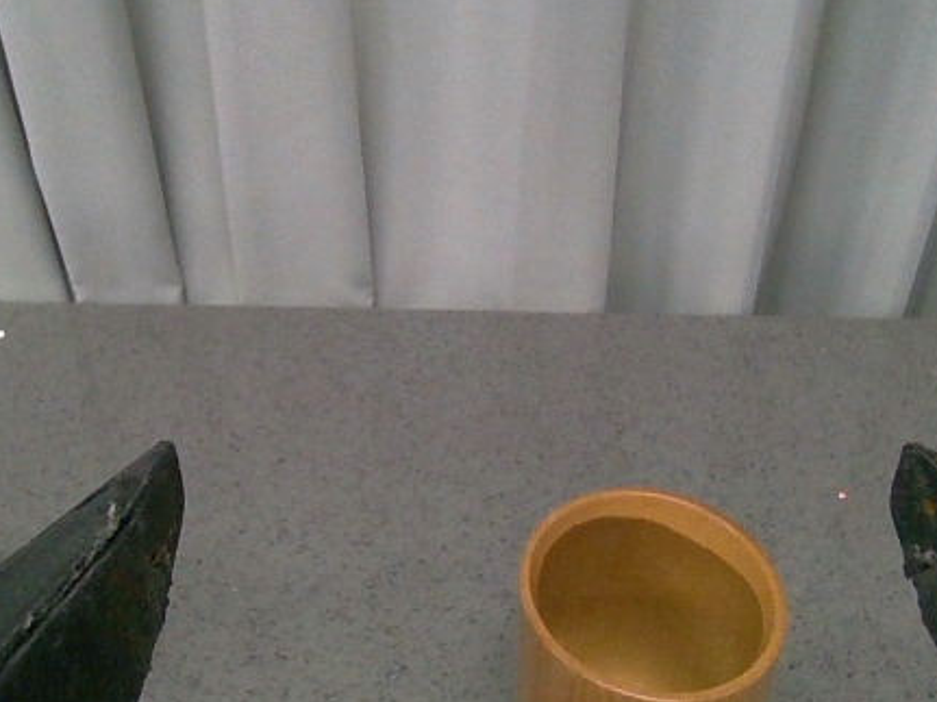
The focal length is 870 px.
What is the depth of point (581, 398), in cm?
54.5
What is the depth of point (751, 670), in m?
0.25
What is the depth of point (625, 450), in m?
0.50
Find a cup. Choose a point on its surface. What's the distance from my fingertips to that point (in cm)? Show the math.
Where the fingertips would meet: pixel (516, 466), depth ≈ 10.0 cm
Cup: pixel (653, 603), depth ≈ 32.2 cm
Forward = object depth − fingertip depth = 32.2 − 10.0 = 22.2 cm
Right of the fingertips ≈ 6.8 cm
Down from the fingertips ≈ 10.1 cm
Straight-line distance = √(forward² + right² + down²) = √(22.2² + 6.8² + 10.1²) = 25.3 cm
